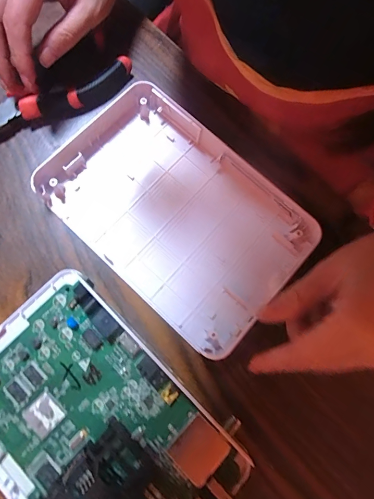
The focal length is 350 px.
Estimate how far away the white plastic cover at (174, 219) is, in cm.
25.3
